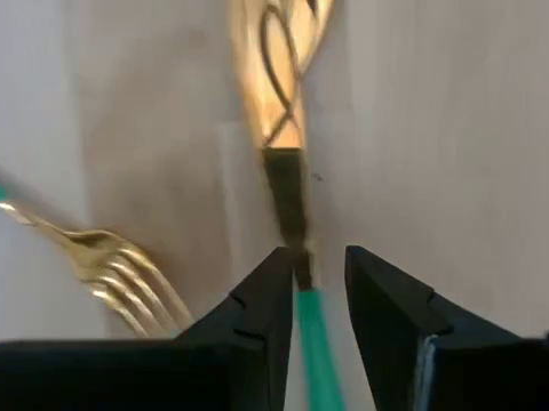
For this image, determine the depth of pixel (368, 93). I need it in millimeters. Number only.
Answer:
132
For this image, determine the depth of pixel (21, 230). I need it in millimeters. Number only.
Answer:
137
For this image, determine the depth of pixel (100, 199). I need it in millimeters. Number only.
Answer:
135
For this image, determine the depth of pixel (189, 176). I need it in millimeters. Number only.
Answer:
135
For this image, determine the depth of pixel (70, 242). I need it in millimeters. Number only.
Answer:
136
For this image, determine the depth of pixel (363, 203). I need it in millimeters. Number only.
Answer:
135
